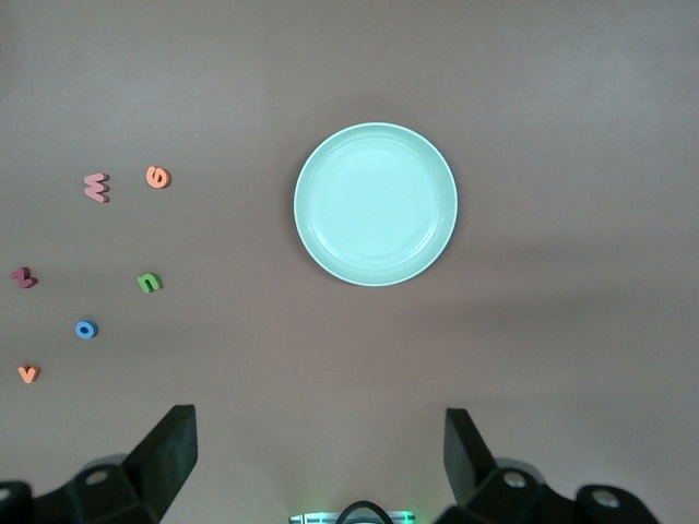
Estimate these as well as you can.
### How much approach distance remains between the fingertips and the blue plate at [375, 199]? (Unit: centimetres) Number only.
38.1

### In end-effector terms, how much left/right and up/down until the tool tip points at the blue plate? (Unit: centimetres) Number only. Count right and down as positive.
(+4.3, -9.7)

